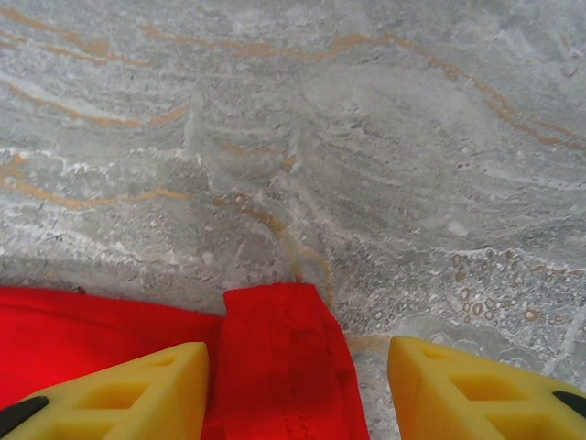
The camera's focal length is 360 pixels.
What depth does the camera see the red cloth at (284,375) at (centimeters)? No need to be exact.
Somewhere near 9cm.
